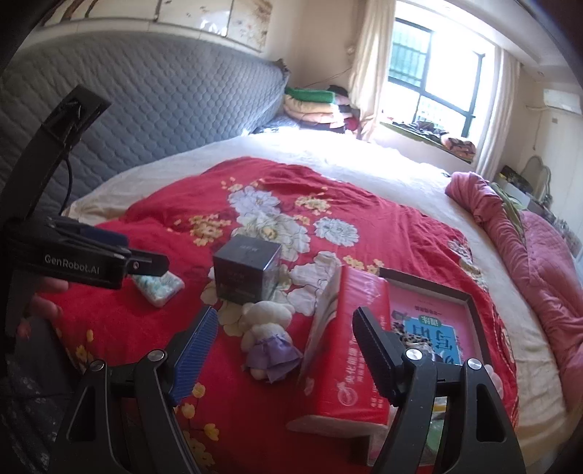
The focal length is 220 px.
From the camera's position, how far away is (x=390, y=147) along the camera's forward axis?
2.425m

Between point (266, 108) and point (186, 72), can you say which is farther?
point (266, 108)

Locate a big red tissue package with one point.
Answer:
(349, 338)

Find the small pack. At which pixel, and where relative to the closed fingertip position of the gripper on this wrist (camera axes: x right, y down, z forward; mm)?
(159,287), offset (-175, 15, 138)

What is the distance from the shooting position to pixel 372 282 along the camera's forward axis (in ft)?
0.815

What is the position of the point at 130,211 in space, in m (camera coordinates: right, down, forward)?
(-0.361, -0.088, 0.422)

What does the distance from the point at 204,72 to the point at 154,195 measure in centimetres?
76.3

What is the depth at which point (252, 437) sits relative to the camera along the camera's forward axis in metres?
0.167

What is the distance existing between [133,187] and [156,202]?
0.151 m

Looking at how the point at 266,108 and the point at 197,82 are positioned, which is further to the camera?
the point at 266,108

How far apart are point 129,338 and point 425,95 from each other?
3.978 metres

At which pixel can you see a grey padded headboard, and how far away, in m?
[164,109], 0.647 m

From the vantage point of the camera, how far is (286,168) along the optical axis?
702 mm

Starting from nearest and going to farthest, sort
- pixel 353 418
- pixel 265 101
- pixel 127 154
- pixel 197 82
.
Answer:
pixel 353 418, pixel 127 154, pixel 197 82, pixel 265 101

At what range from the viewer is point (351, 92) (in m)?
2.093

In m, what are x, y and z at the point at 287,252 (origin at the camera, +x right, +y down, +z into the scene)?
(0.000, 0.004, 0.403)

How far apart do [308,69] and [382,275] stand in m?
2.876

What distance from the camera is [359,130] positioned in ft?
7.340

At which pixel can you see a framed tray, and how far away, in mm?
(470,302), 323 mm

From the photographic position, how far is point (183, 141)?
2.653ft

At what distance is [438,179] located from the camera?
1.207 metres

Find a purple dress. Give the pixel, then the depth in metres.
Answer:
(269, 342), 0.230 metres
